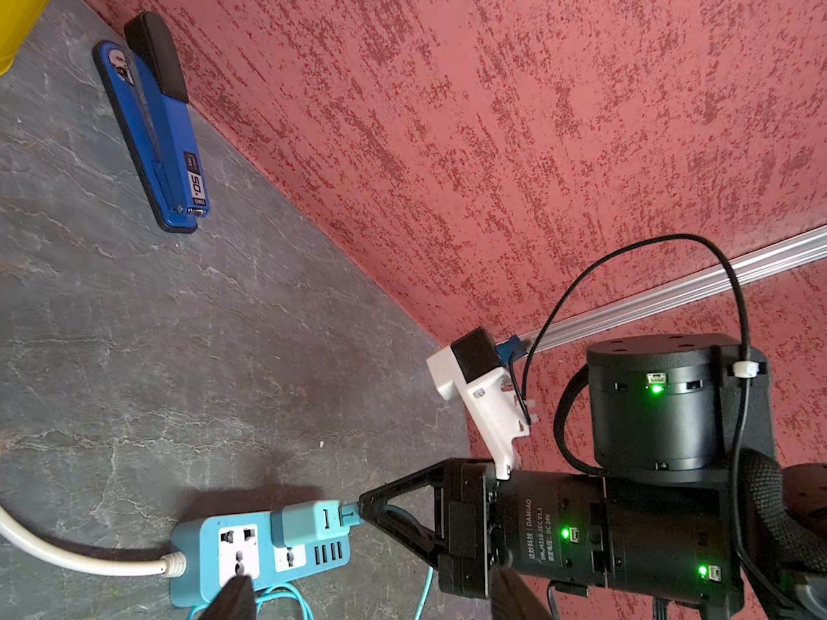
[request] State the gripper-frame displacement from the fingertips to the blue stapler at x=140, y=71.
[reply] 0.184 m left, 0.128 m up and 0.328 m forward
